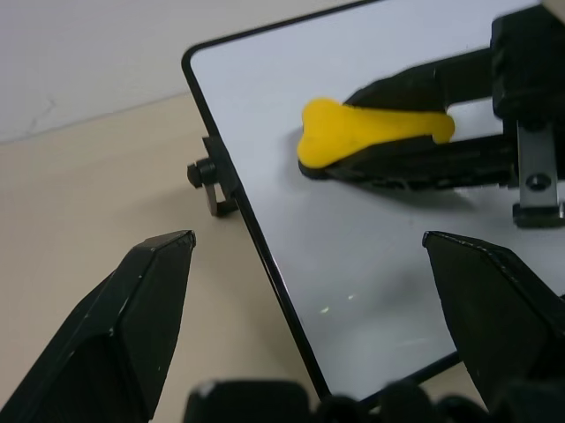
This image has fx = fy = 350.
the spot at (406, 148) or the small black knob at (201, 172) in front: The spot at (406, 148)
